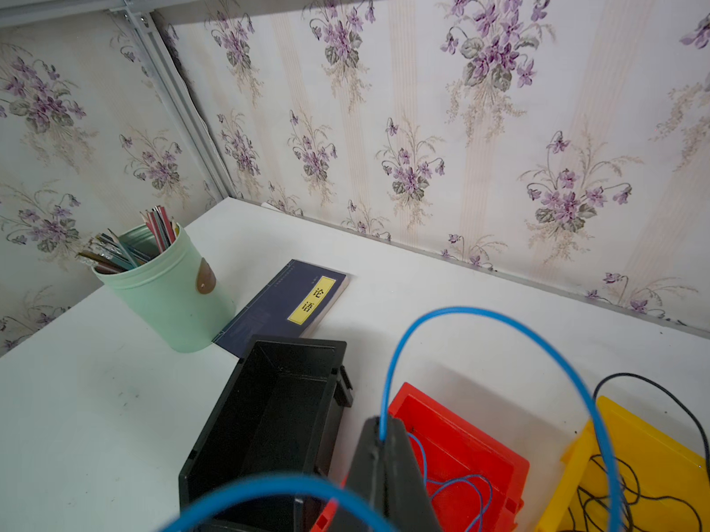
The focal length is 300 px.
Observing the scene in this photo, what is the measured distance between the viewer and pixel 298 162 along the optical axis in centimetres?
62.9

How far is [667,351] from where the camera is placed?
335mm

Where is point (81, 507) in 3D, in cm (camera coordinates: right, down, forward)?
(-29.8, 24.7, 35.4)

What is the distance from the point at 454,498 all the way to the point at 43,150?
2.604ft

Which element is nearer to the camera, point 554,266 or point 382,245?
point 554,266

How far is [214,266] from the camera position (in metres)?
0.61

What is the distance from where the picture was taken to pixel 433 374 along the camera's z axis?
374 mm

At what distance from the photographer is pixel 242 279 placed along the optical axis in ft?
1.85

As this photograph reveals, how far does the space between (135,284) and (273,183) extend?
0.40m

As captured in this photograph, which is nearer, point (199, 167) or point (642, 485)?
point (642, 485)

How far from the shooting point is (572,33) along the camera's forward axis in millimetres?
286

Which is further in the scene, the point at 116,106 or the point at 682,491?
the point at 116,106

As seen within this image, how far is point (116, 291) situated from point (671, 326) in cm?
72.6

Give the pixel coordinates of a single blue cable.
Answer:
[465, 309]

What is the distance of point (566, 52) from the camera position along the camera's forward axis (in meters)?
0.30

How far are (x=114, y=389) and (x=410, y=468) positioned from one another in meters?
0.53

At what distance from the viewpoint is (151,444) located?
0.39m

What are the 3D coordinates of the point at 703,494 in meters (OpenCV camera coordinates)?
(0.262, 0.161, 0.205)
